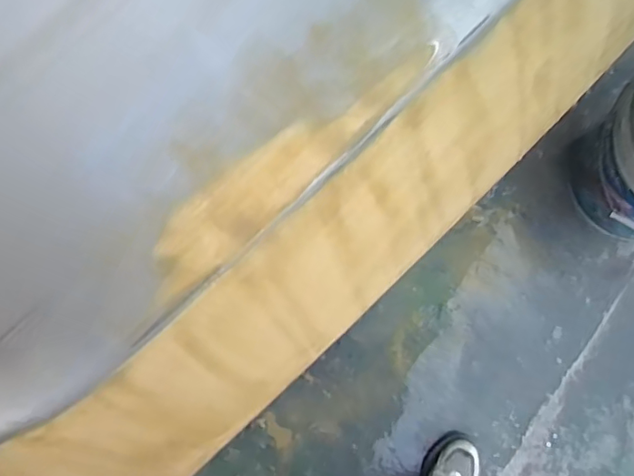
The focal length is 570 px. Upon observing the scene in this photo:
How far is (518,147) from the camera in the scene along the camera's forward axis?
0.546 meters

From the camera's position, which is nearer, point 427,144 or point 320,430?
point 427,144

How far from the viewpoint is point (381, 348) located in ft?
3.945

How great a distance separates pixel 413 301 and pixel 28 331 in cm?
95.9

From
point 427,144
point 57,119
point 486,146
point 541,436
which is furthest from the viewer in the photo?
point 541,436

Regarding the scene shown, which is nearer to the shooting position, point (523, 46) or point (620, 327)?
point (523, 46)

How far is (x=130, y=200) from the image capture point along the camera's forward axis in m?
0.331

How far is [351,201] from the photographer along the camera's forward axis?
410mm

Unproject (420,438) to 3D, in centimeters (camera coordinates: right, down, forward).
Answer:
(21.7, 41.7, 117.9)

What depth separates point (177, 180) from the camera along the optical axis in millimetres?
339

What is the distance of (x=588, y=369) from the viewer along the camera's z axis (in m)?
1.172

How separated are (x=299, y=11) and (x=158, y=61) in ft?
0.271

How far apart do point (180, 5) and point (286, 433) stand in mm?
1032

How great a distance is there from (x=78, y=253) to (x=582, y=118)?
1184 millimetres

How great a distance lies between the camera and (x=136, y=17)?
0.909 ft

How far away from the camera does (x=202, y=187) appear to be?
0.347m

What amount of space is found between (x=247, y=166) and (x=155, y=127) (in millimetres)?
62

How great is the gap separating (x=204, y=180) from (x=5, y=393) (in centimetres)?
16.7

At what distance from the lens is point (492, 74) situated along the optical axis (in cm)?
42.1

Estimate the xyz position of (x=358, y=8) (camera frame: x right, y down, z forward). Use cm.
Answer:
(2.5, -13.6, 33.4)

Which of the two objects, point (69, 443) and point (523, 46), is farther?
point (523, 46)

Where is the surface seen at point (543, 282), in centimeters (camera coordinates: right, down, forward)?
(48.8, 9.6, 119.7)

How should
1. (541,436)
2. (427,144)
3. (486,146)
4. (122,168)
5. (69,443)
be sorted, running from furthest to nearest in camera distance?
(541,436)
(486,146)
(427,144)
(69,443)
(122,168)
